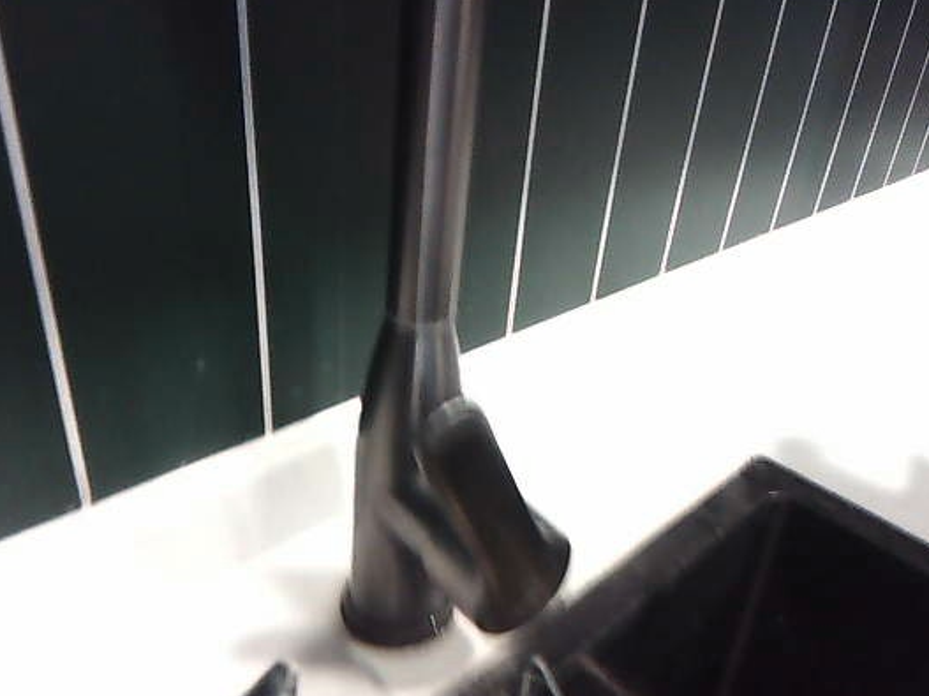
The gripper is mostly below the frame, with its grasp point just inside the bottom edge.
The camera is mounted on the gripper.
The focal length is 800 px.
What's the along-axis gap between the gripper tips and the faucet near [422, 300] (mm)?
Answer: 176 millimeters
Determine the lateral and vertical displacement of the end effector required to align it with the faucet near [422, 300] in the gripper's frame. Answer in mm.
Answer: left: 14 millimeters, down: 27 millimeters
